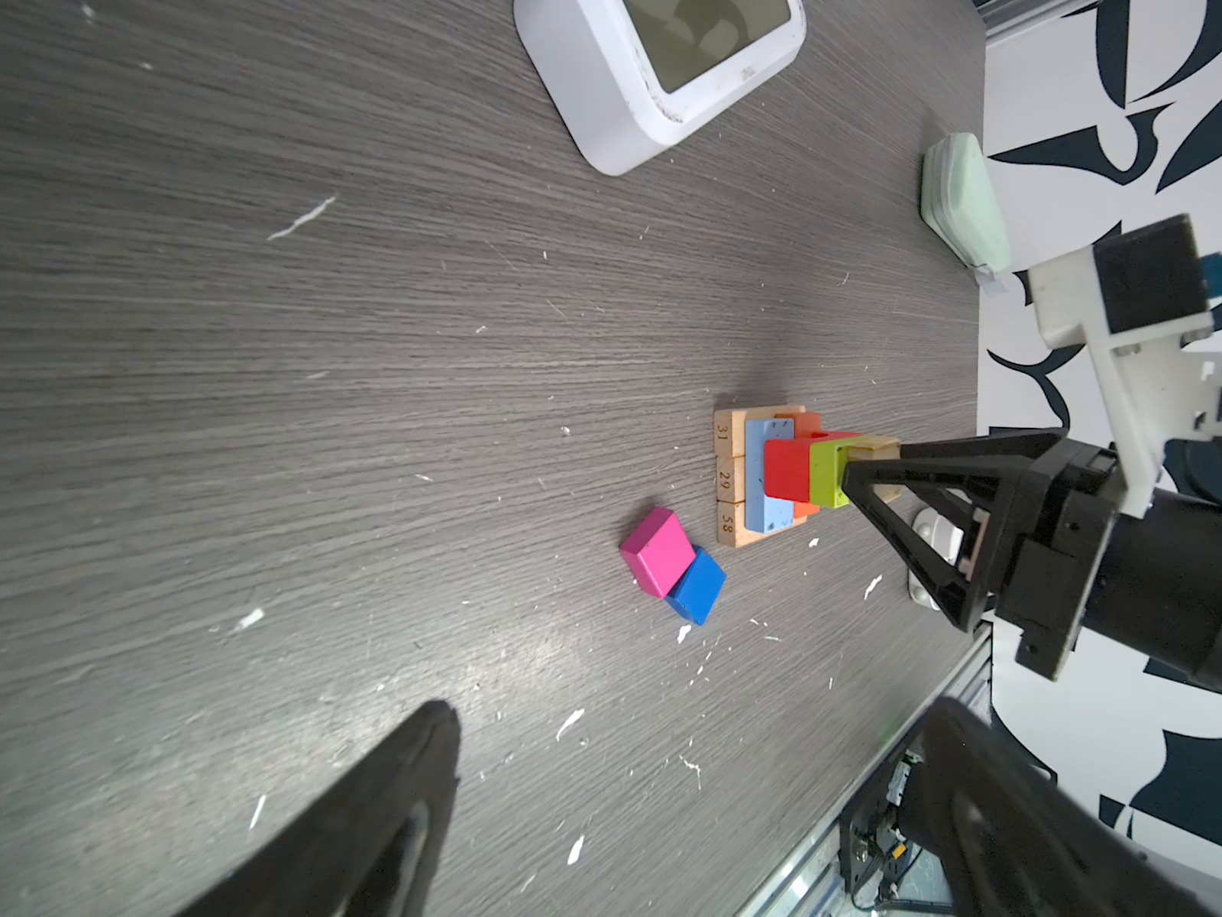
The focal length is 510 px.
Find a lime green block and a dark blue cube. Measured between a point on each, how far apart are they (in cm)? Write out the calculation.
Lime green block: at (827, 453), depth ≈ 26.0 cm
Dark blue cube: at (694, 594), depth ≈ 27.2 cm
Difference in the image plane ≈ 9.7 cm
Depth difference = 27.2 - 26.0 = 1.2 cm
Total distance = √(difference in the image plane² + depth difference²) = √(9.7² + 1.2²) = 9.8 cm
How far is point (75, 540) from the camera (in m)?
0.130
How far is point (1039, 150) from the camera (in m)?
0.630
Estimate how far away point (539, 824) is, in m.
0.228
